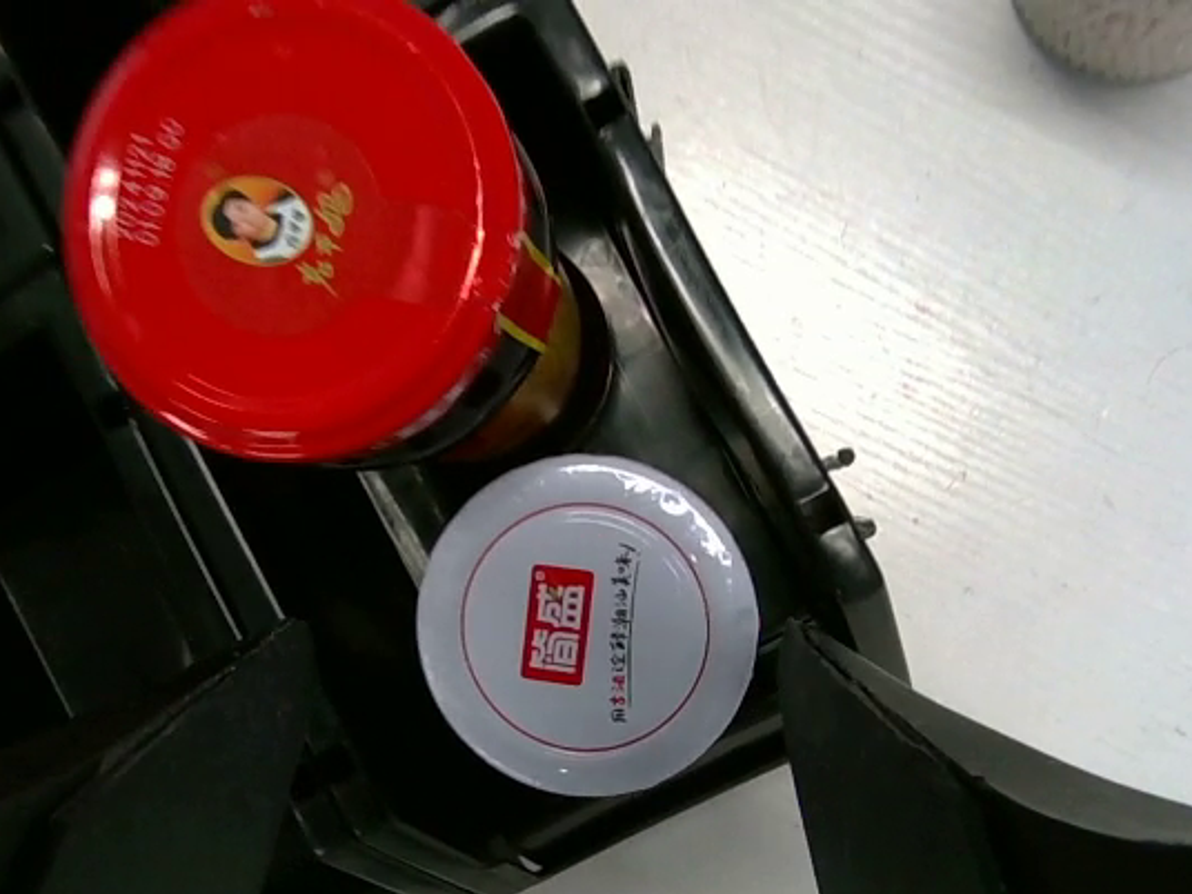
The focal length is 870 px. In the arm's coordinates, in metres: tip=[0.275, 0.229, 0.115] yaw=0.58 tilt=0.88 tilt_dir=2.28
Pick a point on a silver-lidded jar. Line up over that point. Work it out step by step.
Silver-lidded jar: at (588, 623)
Going straight down, the gripper lands at: (549, 640)
Gap right in the picture ≈ 0.007 m
Gap up in the picture ≈ 0.003 m
Picture right, in the arm's axes = (cos(yaw), sin(yaw)) = (cos(0.58), sin(0.58)) = (0.836, 0.548)
Picture up, in the arm's axes = (-sin(yaw), cos(yaw)) = (-0.548, 0.836)
Move = gap right × picture right + gap up × picture up = 0.007 × (0.836, 0.548) + 0.003 × (-0.548, 0.836) = (0.004, 0.006) m
Goal = tip + move = (0.275, 0.229) + (0.004, 0.006) = (0.279, 0.235) m
Length of the move = √(0.004² + 0.006²) = 0.007 m
Lined up to begin with (within 0.02 m)? 0.007 < 0.02, so yes
